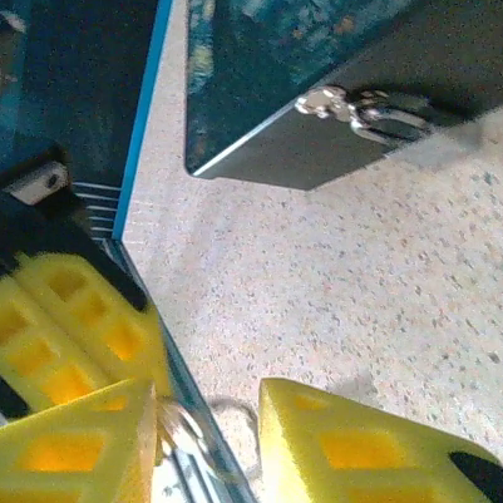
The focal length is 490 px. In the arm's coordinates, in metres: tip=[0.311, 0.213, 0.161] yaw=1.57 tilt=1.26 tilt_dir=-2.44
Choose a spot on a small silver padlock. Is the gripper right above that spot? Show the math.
Small silver padlock: at (369, 116)
Where the gripper would land: right of the picture
Offset right in the picture ≈ -0.036 m
Offset up in the picture ≈ 0.109 m
Picture right, in the arm's axes = (cos(yaw), sin(yaw)) = (cos(1.57), sin(1.57)) = (0.001, 1.000)
Picture up, in the arm's axes = (-sin(yaw), cos(yaw)) = (-1.000, 0.001)
Move = offset right × picture right + offset up × picture up = -0.036 × (0.001, 1.000) + 0.109 × (-1.000, 0.001) = (-0.109, -0.036) m
Goal = tip + move = (0.311, 0.213) + (-0.109, -0.036) = (0.202, 0.177) m
Distance to move = √((-0.109)² + (-0.036)²) = 0.115 m
Lined up (within 0.02 m)? 0.115 ≥ 0.02, so no
